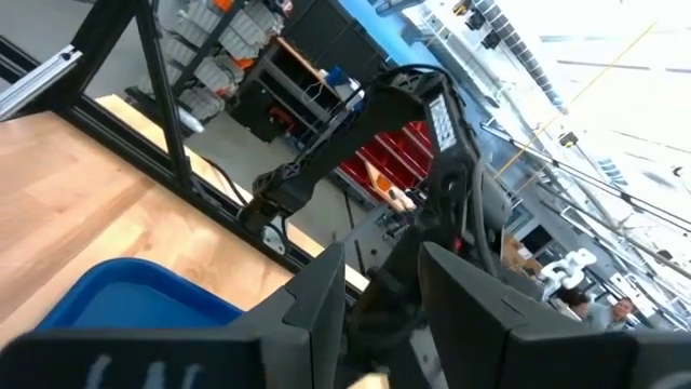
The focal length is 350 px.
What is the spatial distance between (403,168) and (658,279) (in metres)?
3.152

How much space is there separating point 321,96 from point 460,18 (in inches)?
73.80

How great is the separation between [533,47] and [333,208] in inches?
113.67

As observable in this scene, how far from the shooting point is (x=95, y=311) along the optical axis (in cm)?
34.2

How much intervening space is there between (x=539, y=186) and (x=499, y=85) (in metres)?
1.434

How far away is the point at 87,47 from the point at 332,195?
10.933 ft

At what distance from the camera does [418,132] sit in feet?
12.508

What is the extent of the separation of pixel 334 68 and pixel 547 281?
281.9 cm

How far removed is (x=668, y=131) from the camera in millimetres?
3427

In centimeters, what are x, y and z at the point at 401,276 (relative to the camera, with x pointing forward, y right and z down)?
(30.7, 4.8, 7.0)

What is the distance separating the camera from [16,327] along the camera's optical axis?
0.284 meters

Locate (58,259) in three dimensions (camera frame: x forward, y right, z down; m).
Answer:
(0.350, -0.293, 0.064)

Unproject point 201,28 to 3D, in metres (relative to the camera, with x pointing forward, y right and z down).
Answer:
(2.062, -0.870, -1.003)

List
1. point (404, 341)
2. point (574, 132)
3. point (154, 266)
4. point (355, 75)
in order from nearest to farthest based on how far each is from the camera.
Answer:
1. point (404, 341)
2. point (154, 266)
3. point (355, 75)
4. point (574, 132)

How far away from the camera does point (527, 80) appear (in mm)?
4113

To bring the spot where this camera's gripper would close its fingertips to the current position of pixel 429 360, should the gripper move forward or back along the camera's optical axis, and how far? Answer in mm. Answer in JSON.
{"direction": "forward", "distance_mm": 179}

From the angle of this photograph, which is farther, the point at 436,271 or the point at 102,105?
the point at 102,105

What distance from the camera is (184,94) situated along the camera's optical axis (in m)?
2.372

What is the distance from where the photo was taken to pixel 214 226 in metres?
0.579

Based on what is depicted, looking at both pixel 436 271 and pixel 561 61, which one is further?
pixel 561 61

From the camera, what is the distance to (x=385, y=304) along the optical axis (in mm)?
304

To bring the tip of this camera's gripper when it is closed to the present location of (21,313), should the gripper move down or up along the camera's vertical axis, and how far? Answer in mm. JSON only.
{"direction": "down", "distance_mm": 81}

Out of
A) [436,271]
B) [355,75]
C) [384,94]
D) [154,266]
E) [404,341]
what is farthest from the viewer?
[355,75]

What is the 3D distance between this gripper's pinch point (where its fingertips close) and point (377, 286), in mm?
214

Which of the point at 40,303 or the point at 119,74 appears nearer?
the point at 40,303

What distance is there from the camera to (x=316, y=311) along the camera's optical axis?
63 millimetres

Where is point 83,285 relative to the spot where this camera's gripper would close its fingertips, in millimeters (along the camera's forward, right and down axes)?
(230, -270, 69)
